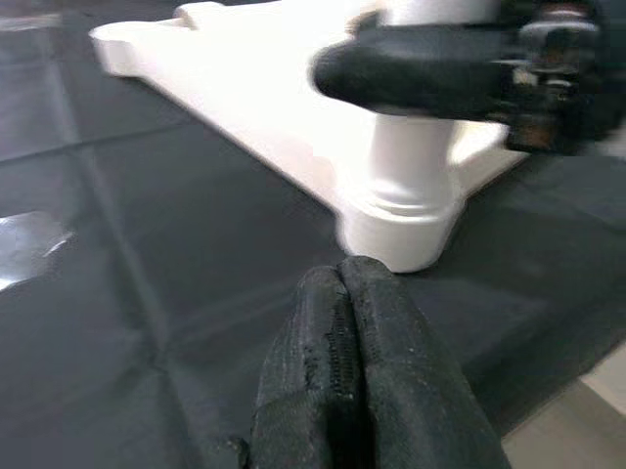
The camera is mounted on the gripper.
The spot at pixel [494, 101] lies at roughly 10.2 cm from the camera.
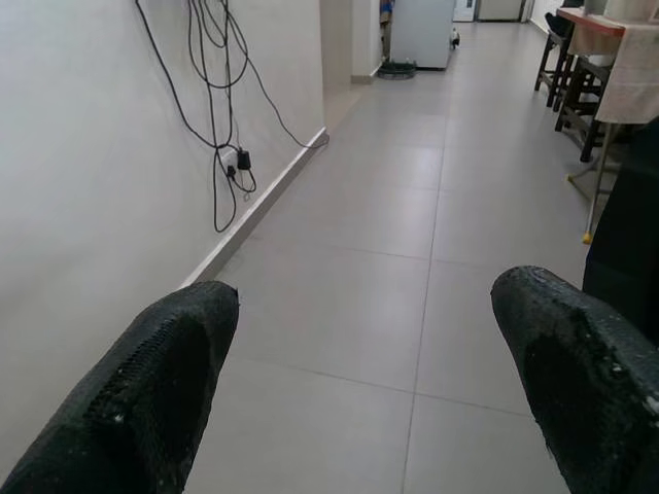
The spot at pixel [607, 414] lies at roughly 6.3 cm from the camera.
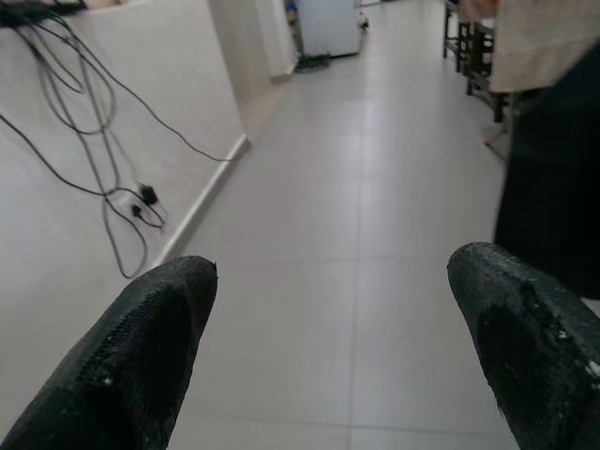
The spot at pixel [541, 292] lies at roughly 7.0 cm from the camera.
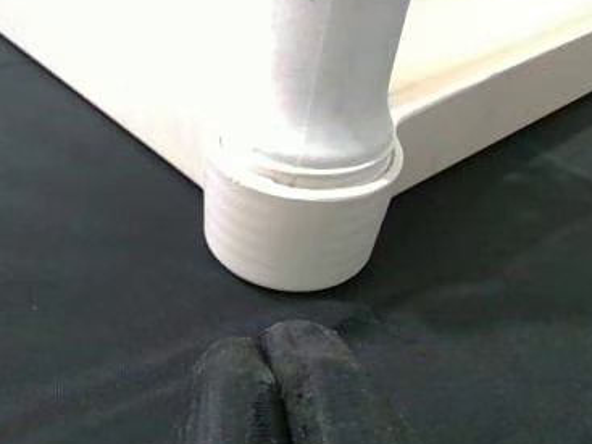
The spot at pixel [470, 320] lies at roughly 18.7 cm from the camera.
